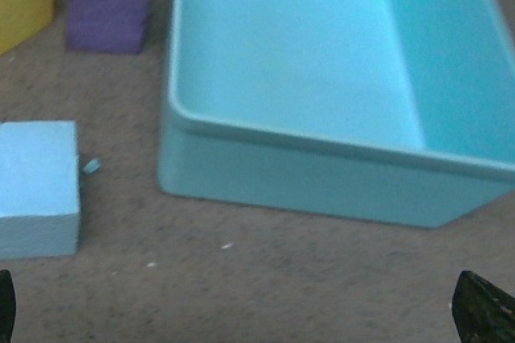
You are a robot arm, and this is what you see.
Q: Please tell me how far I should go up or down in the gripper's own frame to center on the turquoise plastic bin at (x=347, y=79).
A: down 3.7 in
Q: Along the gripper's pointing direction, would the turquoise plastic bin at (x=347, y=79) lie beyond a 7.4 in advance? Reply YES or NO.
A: YES
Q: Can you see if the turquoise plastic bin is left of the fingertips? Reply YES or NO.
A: NO
